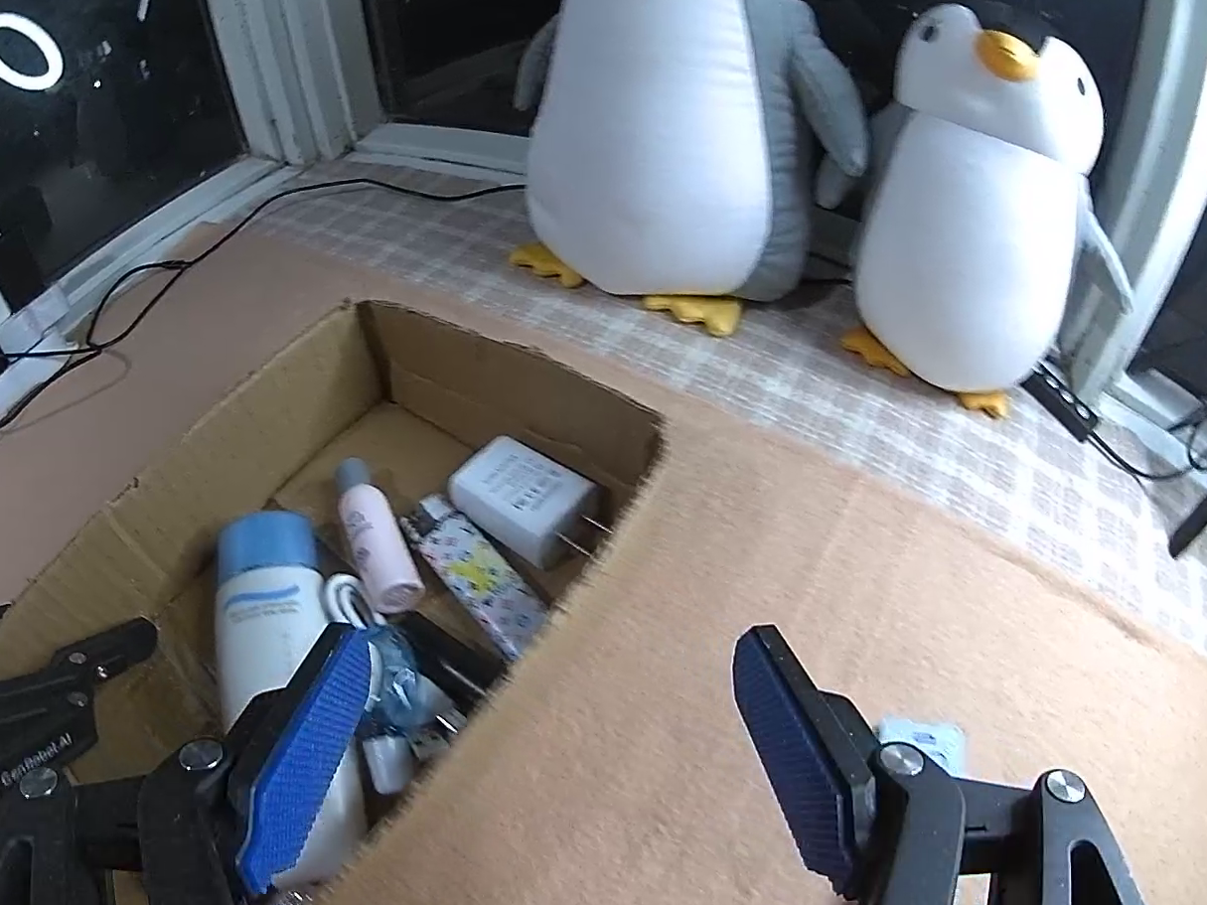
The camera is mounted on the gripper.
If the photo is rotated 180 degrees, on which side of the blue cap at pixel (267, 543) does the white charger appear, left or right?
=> left
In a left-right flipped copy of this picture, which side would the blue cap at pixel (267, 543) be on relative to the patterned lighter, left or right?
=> right
